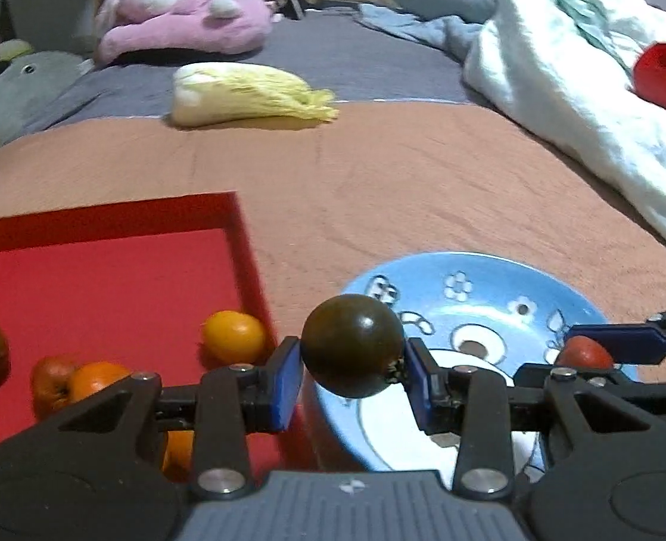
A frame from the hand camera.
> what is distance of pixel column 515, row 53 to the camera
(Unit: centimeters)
Depth: 61.1 cm.
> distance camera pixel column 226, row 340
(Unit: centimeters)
I'd say 24.6 cm.
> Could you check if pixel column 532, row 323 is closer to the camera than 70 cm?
yes
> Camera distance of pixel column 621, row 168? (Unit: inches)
It's 16.9 in away.
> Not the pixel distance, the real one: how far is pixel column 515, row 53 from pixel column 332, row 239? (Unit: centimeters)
roughly 49.9 cm
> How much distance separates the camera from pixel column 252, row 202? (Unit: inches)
It's roughly 15.7 in from the lens.
